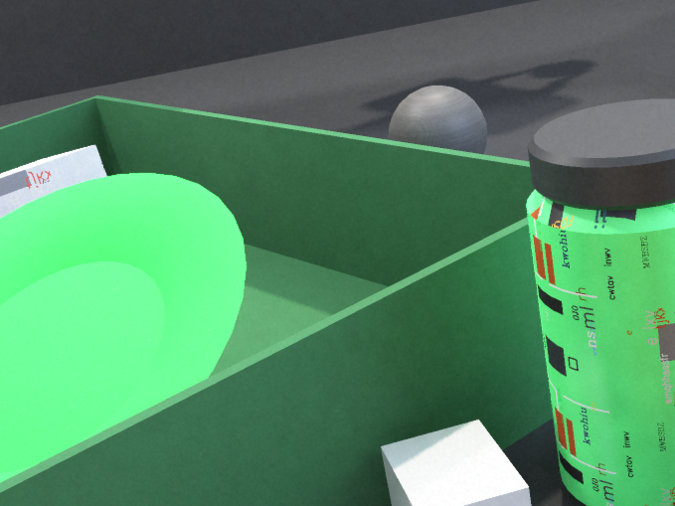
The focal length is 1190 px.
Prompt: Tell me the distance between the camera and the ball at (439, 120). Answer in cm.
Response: 65.6 centimetres

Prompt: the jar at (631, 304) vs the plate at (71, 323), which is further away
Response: The plate

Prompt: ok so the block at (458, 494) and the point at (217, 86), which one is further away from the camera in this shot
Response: The point at (217, 86)

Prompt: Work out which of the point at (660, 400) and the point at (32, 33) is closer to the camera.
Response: The point at (660, 400)

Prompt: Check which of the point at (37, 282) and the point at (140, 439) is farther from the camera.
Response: The point at (37, 282)

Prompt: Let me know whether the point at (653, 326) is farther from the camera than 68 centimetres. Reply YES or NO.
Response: NO

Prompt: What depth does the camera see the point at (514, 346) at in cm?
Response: 40.6 centimetres

